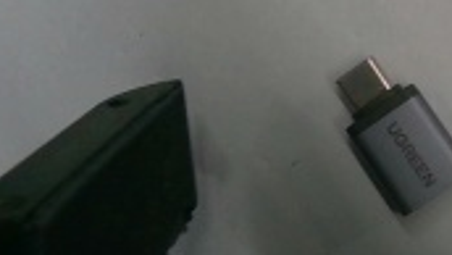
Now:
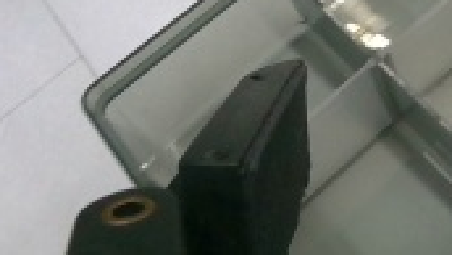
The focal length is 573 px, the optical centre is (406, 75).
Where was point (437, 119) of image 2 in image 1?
moved
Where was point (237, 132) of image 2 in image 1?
on the gripper
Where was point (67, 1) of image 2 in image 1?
out of view
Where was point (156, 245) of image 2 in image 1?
on the gripper
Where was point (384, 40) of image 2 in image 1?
out of view
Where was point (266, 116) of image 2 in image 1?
on the gripper
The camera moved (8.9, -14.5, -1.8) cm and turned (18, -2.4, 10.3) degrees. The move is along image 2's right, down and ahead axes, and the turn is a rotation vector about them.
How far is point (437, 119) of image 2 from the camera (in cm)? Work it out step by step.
Match in image 1: it moved, so can't triangulate
Estimated depth ≈ 14.4 cm
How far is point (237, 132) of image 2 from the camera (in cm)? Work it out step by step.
Match in image 1: it moves with the camera, so can't triangulate
Estimated depth ≈ 7.7 cm
